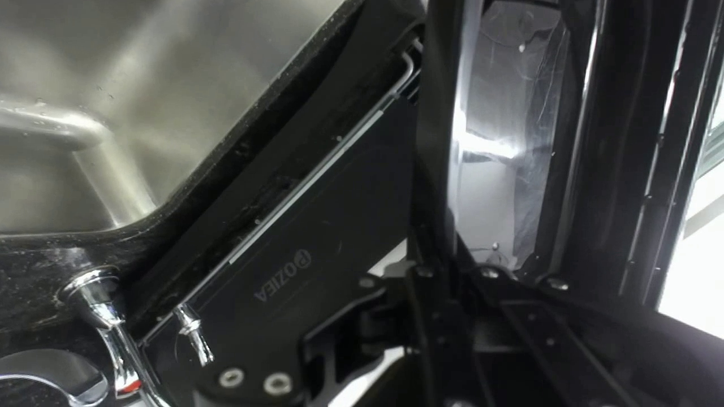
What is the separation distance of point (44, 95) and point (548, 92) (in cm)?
39.8

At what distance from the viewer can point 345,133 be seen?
32.3cm

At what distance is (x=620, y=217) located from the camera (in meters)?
0.198

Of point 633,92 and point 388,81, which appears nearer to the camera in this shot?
point 633,92

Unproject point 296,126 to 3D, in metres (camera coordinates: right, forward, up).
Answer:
(-0.053, 0.334, 0.064)

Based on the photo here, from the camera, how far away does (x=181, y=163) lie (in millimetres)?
389

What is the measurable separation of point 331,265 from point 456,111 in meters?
0.208

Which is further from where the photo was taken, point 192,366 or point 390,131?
point 192,366

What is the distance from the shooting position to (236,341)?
36.0 cm

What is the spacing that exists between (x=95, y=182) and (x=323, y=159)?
0.223 meters

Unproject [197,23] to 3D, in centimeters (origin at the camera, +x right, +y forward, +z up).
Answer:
(-14.5, 36.6, 16.1)

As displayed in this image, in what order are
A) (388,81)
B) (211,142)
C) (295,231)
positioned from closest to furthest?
(388,81), (295,231), (211,142)

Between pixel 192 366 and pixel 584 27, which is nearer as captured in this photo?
pixel 584 27

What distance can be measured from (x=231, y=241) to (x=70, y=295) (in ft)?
0.513

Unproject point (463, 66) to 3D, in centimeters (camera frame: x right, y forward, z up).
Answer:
(3.4, 13.8, 4.7)

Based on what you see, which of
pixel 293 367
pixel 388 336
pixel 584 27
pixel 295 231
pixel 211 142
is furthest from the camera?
pixel 211 142

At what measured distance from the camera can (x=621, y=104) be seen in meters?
0.187

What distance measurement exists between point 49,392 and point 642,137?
0.400 m

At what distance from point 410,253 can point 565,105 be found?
0.343 feet

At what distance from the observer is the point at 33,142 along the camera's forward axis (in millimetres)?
356

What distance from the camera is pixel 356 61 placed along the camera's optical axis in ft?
1.041

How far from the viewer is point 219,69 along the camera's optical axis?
1.202 ft

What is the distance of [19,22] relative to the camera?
0.303 metres
